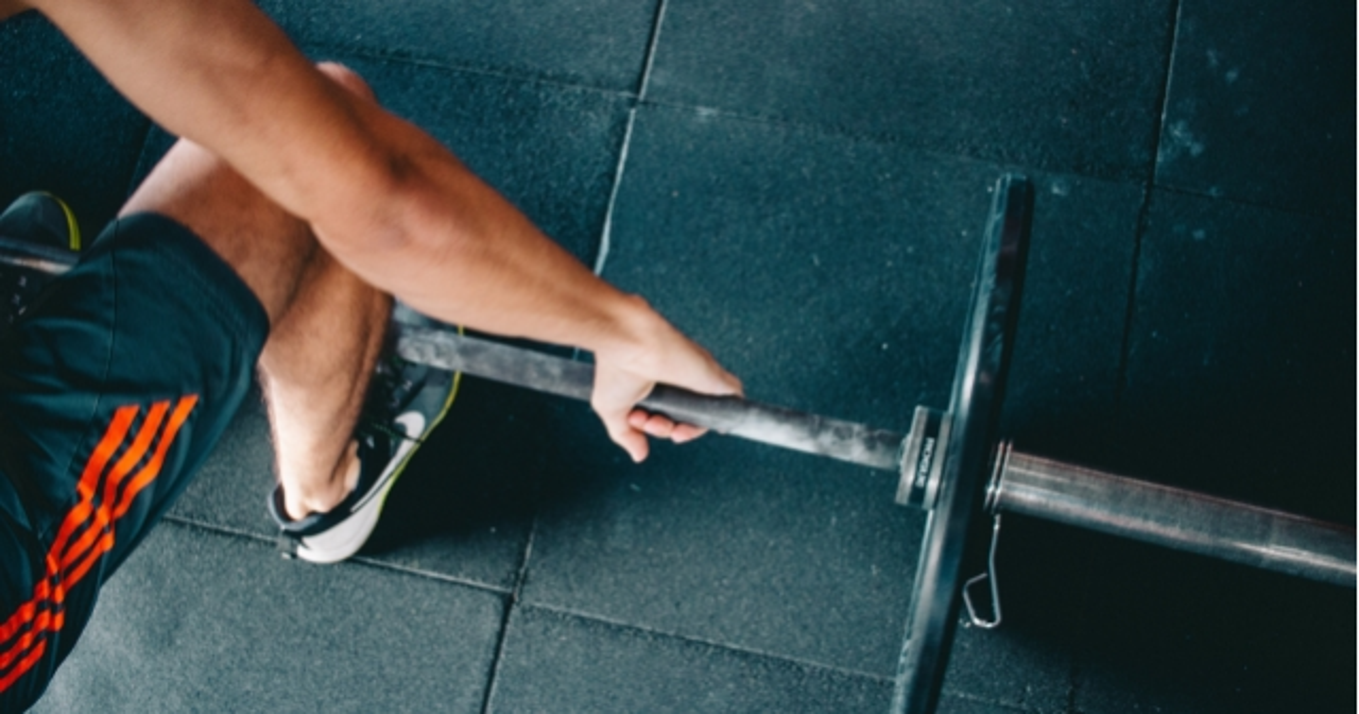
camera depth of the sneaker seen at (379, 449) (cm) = 109.1
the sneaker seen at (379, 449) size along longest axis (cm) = 26.4
